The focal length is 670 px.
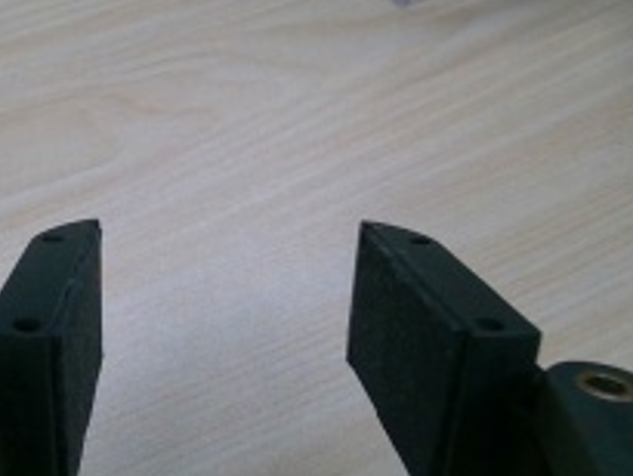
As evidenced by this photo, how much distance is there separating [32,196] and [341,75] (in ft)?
0.329

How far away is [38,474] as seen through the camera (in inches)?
2.98

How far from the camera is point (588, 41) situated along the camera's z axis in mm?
235

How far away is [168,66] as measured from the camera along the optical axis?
0.208 m

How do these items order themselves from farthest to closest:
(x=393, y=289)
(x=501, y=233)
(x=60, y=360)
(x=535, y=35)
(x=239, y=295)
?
(x=535, y=35), (x=501, y=233), (x=239, y=295), (x=393, y=289), (x=60, y=360)

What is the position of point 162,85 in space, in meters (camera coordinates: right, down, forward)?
(-0.048, -0.047, 0.203)

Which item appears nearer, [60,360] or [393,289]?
[60,360]

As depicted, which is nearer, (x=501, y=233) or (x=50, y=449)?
(x=50, y=449)

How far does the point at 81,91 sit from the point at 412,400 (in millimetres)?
152

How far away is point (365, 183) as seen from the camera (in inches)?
7.58

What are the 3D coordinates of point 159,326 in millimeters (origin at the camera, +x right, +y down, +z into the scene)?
(-39, 22, 160)

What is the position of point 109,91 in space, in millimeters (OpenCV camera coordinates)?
(-63, -45, 200)

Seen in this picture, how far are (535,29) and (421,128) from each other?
0.195 feet

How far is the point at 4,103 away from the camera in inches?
7.57

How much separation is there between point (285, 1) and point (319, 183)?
0.249 feet

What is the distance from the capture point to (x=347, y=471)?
14.8 centimetres

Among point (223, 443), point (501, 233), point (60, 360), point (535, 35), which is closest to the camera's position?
point (60, 360)

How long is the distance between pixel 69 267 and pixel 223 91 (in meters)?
0.125

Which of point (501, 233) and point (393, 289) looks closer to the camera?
point (393, 289)

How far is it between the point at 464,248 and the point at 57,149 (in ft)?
0.380

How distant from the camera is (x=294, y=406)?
15.5 centimetres

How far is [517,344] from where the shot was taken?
0.261ft

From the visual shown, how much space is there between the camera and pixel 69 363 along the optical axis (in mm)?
80
